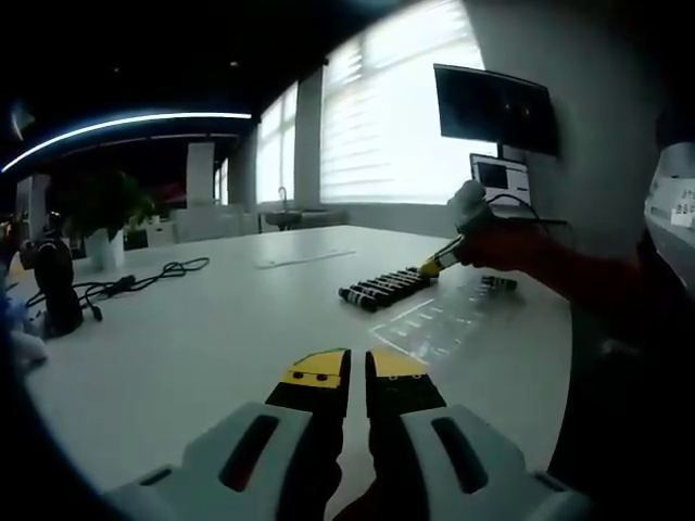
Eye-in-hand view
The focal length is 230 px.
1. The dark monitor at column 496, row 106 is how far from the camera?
0.87 m
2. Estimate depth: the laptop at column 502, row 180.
1.03 m
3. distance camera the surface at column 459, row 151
1.42 m
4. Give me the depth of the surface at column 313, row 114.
2.65 m
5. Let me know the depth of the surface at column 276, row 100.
3.45 m
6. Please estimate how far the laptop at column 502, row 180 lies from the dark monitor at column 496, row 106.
0.43 m
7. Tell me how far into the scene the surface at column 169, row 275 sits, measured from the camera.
0.57 m
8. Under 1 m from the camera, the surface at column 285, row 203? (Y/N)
N
